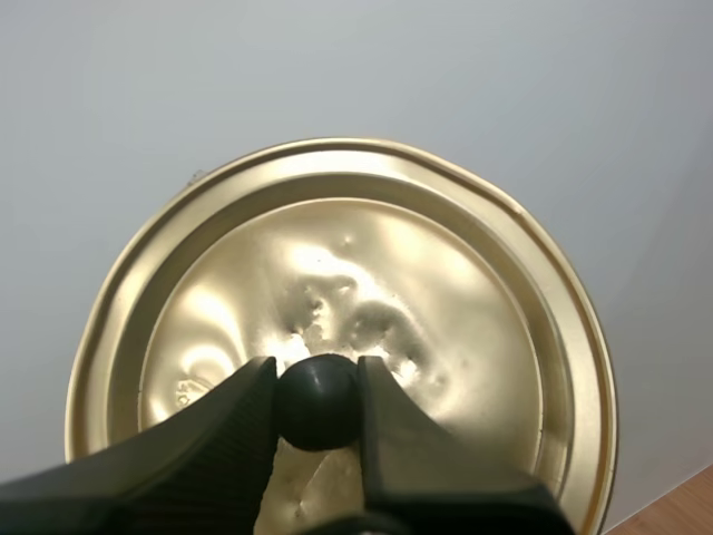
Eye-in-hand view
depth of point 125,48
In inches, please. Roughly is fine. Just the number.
12
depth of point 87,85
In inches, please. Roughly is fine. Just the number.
12
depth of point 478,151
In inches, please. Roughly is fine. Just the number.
14
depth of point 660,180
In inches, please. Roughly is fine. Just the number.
16
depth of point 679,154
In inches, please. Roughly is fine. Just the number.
16
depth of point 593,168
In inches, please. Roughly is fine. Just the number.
15
